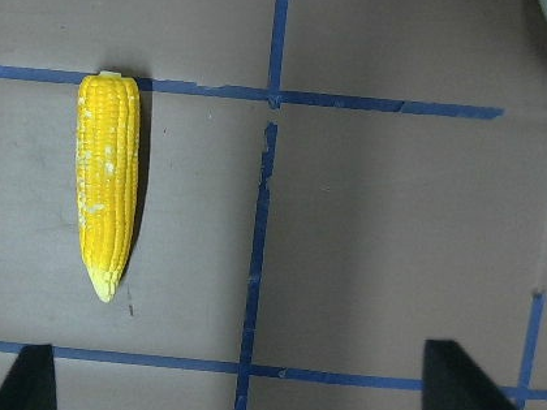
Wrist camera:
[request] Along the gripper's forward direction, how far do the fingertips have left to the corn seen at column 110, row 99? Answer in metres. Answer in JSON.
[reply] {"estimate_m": 0.308}
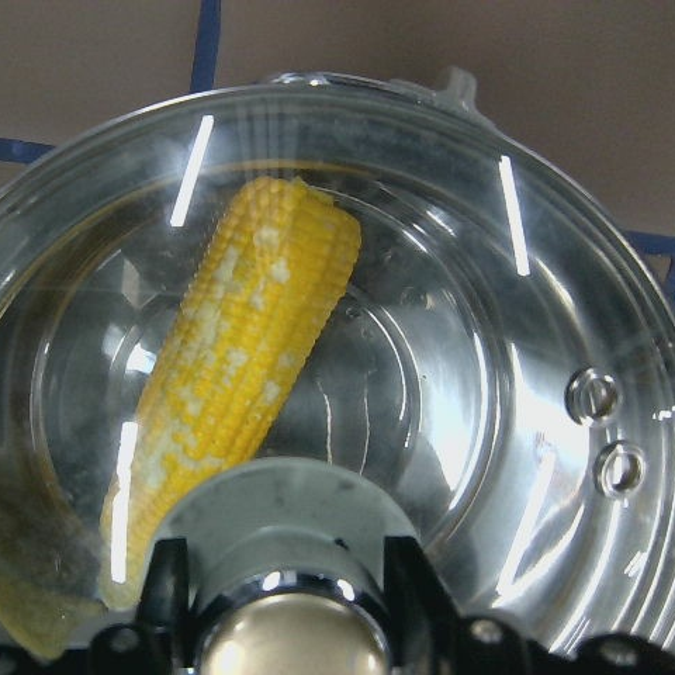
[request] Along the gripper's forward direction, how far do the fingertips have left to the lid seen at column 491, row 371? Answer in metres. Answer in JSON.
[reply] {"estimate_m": 0.101}
